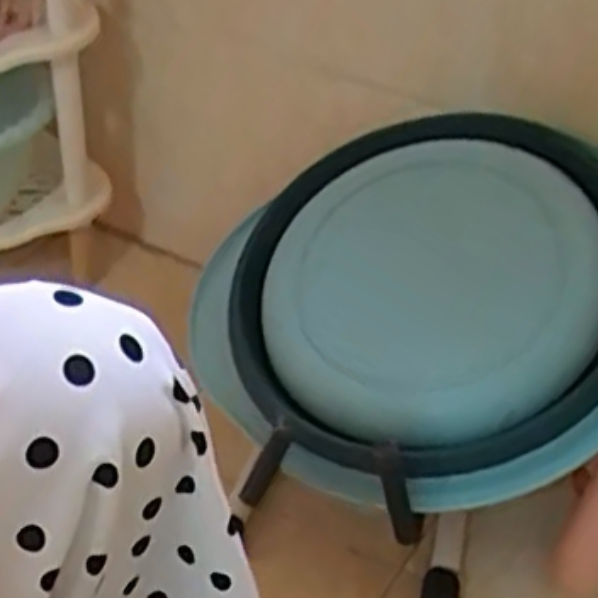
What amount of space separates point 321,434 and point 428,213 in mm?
203

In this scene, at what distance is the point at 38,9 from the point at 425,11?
369 millimetres

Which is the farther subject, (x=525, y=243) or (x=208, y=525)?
(x=525, y=243)

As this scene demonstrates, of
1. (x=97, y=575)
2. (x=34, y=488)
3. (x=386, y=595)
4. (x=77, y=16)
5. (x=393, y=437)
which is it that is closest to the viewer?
(x=34, y=488)

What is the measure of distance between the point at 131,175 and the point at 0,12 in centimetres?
24.9

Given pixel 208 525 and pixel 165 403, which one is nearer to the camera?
pixel 165 403

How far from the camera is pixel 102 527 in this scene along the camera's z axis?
373mm

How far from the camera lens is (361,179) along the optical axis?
33.82 inches

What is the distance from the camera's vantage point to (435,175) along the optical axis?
33.12 inches

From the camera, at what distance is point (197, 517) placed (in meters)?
0.43

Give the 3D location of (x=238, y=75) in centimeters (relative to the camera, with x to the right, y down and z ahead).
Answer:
(-6.6, -23.2, 108.8)

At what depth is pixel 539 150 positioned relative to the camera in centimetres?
85.2

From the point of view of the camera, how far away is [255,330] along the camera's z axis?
84.9 centimetres

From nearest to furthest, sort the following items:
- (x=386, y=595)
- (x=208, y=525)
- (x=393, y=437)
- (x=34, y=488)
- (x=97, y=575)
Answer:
(x=34, y=488), (x=97, y=575), (x=208, y=525), (x=393, y=437), (x=386, y=595)

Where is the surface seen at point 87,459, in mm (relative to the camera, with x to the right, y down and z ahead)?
(-77, 58, 353)

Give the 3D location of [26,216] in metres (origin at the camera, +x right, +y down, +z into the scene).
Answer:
(-0.318, -0.094, 1.160)

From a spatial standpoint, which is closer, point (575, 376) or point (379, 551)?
point (575, 376)

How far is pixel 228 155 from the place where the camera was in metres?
1.12

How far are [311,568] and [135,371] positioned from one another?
1.773ft

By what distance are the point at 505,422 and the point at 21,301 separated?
47.0cm

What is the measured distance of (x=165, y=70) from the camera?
111.8cm

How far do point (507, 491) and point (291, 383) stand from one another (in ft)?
0.63

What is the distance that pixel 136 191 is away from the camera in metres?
1.19
